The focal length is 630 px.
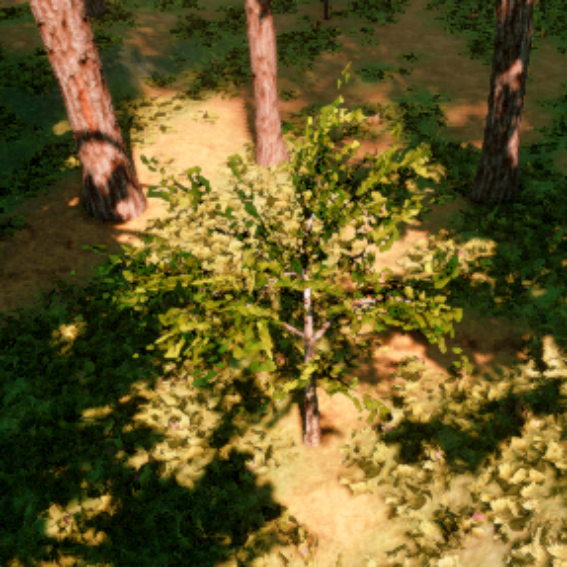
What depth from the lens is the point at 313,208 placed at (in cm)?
755

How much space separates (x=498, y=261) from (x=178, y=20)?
16106 millimetres

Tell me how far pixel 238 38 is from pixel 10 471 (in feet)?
58.4

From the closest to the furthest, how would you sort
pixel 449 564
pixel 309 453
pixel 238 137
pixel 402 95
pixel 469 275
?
1. pixel 449 564
2. pixel 309 453
3. pixel 469 275
4. pixel 238 137
5. pixel 402 95

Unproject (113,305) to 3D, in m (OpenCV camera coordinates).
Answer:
(-3.23, 0.50, 13.09)

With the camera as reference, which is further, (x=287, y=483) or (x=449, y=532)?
(x=287, y=483)

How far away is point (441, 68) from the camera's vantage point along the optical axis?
21.2 meters

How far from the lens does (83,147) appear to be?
14608mm

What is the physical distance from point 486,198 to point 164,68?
12.2 meters

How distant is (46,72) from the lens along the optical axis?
20036mm

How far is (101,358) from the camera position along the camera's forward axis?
39.5 feet

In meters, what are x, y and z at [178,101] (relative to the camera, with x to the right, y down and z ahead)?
(-2.89, -5.22, 19.68)

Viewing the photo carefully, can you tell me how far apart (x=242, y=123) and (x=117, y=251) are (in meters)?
6.28

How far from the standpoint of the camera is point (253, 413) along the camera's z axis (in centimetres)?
1064

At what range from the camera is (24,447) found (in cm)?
1062

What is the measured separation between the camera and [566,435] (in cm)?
849

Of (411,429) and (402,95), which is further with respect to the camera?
(402,95)

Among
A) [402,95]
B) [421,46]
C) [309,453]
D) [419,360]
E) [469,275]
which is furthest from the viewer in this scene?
[421,46]

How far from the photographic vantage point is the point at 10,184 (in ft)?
54.8

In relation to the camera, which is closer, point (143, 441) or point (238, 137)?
point (143, 441)

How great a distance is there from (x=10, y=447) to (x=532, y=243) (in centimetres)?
1031

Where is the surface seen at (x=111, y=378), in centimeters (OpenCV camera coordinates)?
(-294, 173, 1163)

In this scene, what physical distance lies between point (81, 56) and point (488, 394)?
10.1 m
